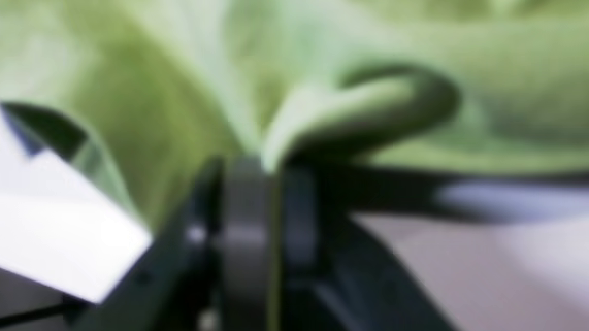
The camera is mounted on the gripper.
<question>please estimate depth for the spot at <540, 304>
(Unit: meters)</question>
<answer>0.109 m</answer>
<question>Camera distance of the spot at <563, 319>, in meters?</question>
<answer>0.107 m</answer>
<question>Which is nearest the camera out of the spot at <332, 285> and the spot at <84, 239>?</question>
<answer>the spot at <332, 285></answer>
<question>Using depth, how far is the spot at <127, 240> from the spot at <84, 239>, in meters?</question>
<answer>0.016 m</answer>
<question>which one is more distant the spot at <127, 240> or the spot at <274, 285></question>
<answer>the spot at <127, 240></answer>
<question>What's the as-the-crow-flies distance from the spot at <540, 304> to the spot at <332, 285>, in meters?</question>
<answer>0.051 m</answer>
